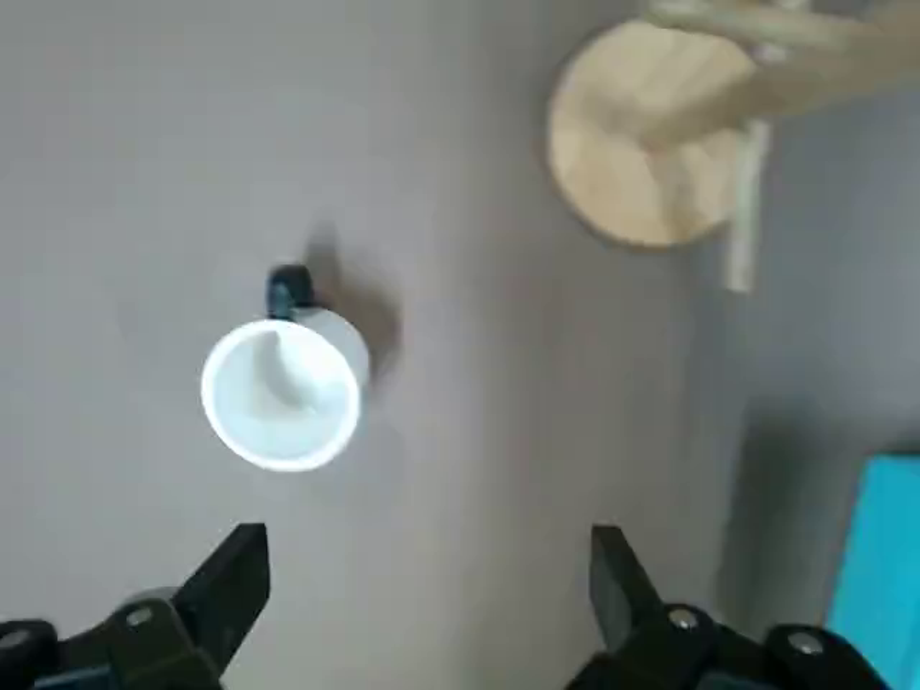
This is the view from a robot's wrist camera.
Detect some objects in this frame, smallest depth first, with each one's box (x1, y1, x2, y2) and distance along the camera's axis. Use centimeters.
wooden mug tree: [548, 0, 920, 292], 37.1 cm
white mug: [201, 308, 369, 472], 39.6 cm

